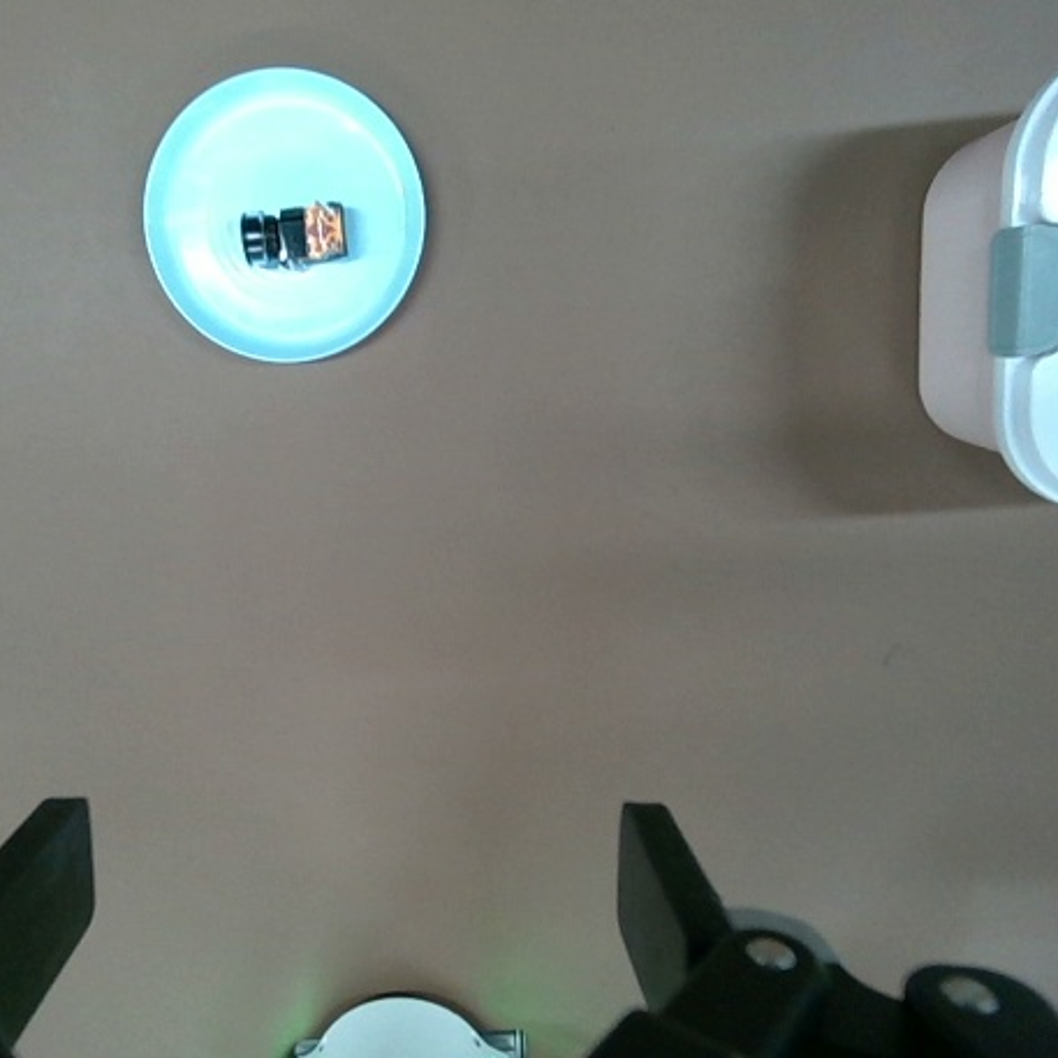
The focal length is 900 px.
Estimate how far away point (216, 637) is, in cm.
66.2
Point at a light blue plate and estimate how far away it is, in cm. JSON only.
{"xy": [269, 142], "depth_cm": 58.8}
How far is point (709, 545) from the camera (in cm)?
63.8
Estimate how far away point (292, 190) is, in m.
0.594
